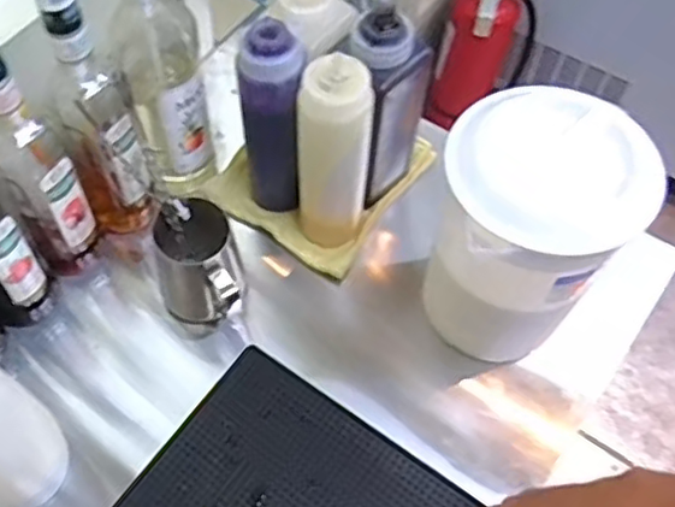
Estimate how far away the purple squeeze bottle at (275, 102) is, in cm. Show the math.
Edge pixels: (270, 16), (270, 211)
Physical size ≈ 19.3 cm
Size in the image = 211 - 16 = 195 px
Focal length ≈ 740 px
Depth = focal length * physical size / size in the image = 740 * 19.3 / 195 = 73.2 cm
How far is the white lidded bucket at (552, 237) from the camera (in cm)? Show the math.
Edge pixels: (517, 86), (515, 362)
Physical size ≈ 24.3 cm
Size in the image = sqrt((517 - 515)^2 + (362 - 86)^2) = 276 px
Depth = focal length * physical size / size in the image = 740 * 24.3 / 276 = 65.2 cm
